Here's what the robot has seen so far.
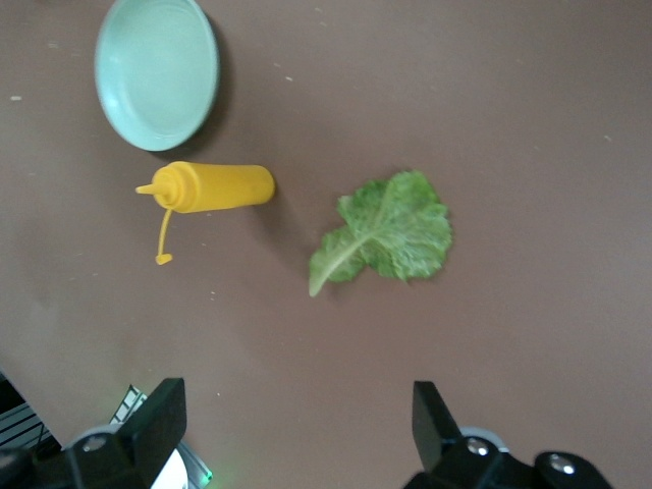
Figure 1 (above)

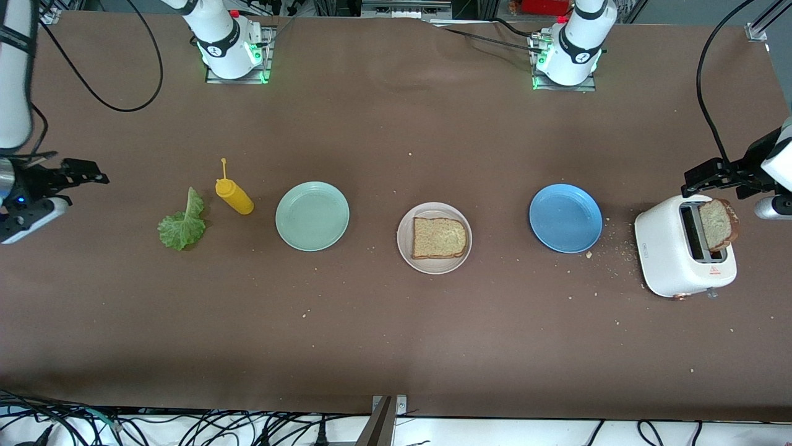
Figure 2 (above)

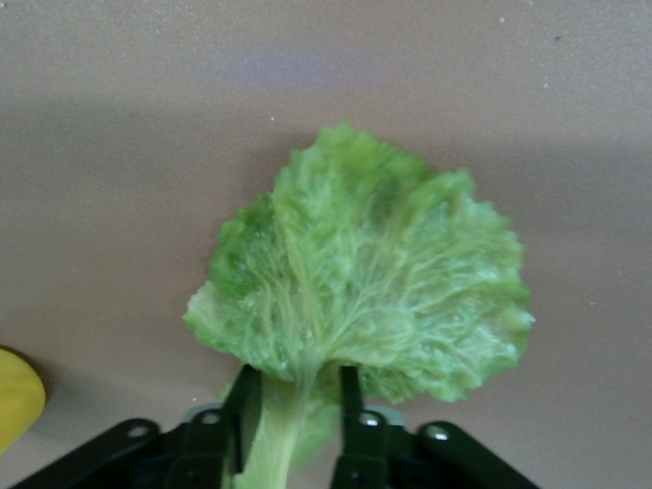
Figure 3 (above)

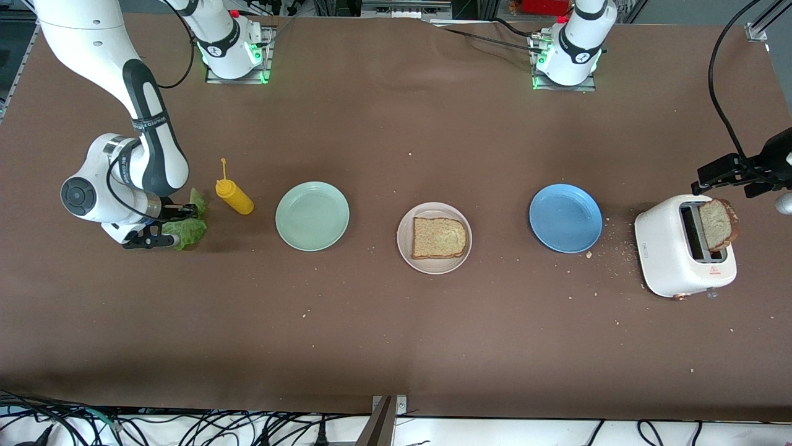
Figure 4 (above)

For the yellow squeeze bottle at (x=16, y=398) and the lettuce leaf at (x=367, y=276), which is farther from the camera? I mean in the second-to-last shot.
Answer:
the yellow squeeze bottle
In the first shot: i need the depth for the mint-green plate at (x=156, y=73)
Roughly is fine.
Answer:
~0.52m
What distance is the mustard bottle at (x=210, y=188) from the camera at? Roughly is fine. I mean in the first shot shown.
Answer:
~0.38m
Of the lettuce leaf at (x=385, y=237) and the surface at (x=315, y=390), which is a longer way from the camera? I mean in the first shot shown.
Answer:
the surface at (x=315, y=390)
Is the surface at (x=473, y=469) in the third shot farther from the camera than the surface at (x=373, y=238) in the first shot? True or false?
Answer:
false
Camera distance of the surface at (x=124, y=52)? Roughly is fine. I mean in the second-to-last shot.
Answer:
~0.13m
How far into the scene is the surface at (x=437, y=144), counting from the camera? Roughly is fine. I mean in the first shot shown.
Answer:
~0.39m
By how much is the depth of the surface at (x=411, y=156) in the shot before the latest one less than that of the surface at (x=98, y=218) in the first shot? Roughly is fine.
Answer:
0.48m
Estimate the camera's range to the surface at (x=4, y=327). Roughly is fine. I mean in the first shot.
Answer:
~0.76m
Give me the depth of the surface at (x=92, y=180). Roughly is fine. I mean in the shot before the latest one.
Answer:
~0.15m
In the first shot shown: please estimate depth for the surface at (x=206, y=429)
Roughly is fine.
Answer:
~0.59m
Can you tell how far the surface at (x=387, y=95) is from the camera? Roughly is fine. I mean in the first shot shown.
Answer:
~0.41m
